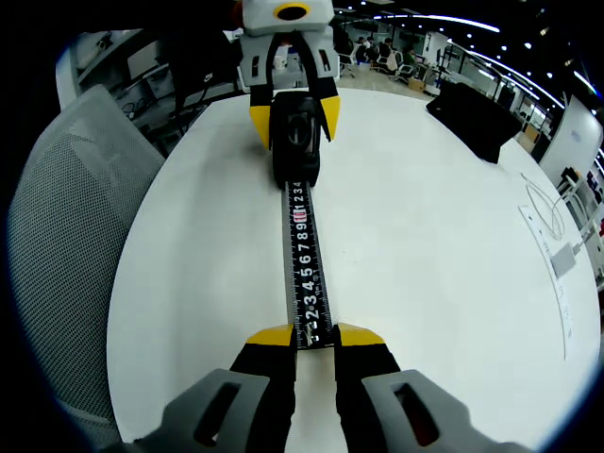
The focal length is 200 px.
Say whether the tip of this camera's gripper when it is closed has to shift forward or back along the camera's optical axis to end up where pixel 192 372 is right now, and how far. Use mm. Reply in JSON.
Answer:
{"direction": "back", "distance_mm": 26}

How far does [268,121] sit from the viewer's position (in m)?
0.17

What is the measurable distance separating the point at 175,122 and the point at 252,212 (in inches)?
59.45

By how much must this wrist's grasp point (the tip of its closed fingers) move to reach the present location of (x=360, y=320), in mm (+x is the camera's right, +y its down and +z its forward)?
(32, 0, 2)

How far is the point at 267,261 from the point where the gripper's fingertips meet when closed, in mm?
60

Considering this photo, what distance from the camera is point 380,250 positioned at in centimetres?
15.9

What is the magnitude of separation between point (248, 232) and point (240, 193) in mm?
52

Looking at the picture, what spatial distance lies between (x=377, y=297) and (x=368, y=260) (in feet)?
0.10

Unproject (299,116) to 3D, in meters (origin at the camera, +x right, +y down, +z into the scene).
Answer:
(-0.008, -0.096, 0.147)

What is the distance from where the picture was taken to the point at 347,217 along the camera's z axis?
0.586ft

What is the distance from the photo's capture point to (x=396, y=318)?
0.13 m

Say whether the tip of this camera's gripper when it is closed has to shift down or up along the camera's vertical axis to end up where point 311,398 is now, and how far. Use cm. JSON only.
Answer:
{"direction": "down", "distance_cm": 4.6}

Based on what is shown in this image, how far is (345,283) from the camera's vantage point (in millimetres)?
143

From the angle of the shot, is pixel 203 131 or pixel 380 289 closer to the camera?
pixel 380 289

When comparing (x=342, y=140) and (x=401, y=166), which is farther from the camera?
(x=342, y=140)

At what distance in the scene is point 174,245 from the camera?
0.525 ft

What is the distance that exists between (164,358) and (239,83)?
104.3 cm

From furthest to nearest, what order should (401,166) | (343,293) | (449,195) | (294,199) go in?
(401,166) → (449,195) → (294,199) → (343,293)

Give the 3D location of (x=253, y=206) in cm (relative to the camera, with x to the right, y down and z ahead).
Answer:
(-5.4, -2.5, 18.6)

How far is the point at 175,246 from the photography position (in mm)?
160

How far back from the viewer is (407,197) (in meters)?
0.20

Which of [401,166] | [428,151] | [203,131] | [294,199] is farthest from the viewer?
[203,131]

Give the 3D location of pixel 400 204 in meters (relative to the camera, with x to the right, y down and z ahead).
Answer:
(0.093, -0.028, 0.189)

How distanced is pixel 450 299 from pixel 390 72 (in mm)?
5374

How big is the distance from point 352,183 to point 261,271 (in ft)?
0.42

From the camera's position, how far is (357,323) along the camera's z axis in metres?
0.13

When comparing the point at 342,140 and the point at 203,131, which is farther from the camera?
the point at 203,131
